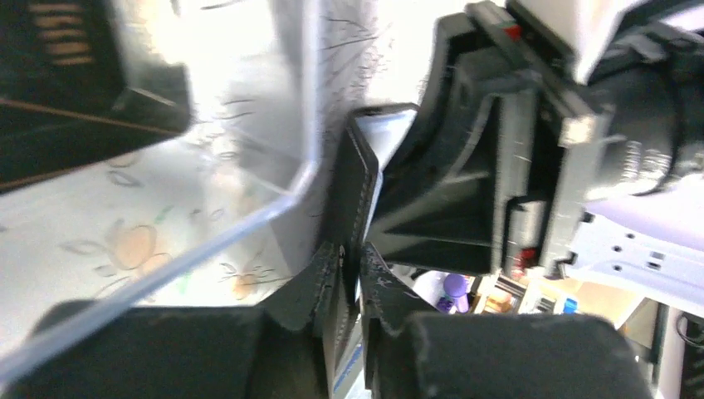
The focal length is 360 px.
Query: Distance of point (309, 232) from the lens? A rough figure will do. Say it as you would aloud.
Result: one hundred eighty-nine millimetres
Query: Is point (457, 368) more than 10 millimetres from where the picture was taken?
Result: yes
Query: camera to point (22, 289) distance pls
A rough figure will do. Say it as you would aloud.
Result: eighty-four millimetres
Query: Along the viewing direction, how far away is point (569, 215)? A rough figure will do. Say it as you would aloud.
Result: one hundred twenty-five millimetres
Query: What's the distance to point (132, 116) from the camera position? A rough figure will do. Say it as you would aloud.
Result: ninety millimetres
